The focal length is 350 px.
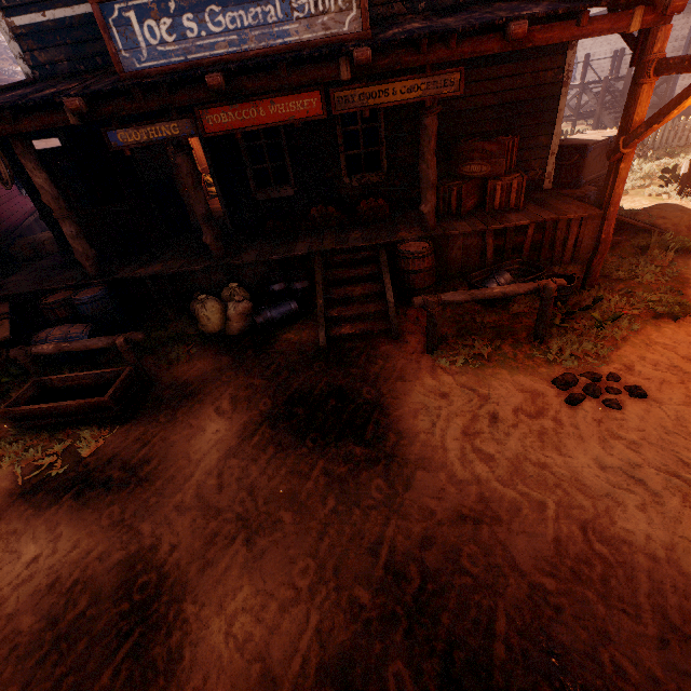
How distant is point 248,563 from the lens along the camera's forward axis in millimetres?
3018

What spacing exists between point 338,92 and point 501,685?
6600 mm

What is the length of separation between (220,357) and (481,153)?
597 cm

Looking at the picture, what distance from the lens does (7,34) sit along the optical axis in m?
6.04

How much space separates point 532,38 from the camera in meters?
4.66

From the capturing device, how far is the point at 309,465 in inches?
148

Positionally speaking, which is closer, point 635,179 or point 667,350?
point 667,350

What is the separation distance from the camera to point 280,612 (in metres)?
2.69

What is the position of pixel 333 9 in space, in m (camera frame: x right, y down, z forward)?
(-0.16, -4.40, 4.52)

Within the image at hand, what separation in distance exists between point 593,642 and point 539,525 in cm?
78

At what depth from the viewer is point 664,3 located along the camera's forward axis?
4.37 meters

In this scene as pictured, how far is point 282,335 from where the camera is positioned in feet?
19.9

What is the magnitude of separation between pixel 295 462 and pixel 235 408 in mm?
1326

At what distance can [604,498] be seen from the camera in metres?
3.08

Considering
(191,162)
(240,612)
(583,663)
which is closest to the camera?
(583,663)

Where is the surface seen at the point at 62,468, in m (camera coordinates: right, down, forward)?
(-3.47, 1.50, 4.23)

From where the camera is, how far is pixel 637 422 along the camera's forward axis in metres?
3.64

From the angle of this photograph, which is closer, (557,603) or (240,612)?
(557,603)

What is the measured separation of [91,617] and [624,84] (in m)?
25.6

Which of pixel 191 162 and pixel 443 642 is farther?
pixel 191 162

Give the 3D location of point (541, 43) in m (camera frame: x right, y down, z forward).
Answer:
(2.66, -4.09, 4.69)

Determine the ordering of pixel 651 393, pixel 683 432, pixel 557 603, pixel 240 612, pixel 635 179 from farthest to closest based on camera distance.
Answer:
pixel 635 179 → pixel 651 393 → pixel 683 432 → pixel 240 612 → pixel 557 603

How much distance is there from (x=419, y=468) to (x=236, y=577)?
6.33ft
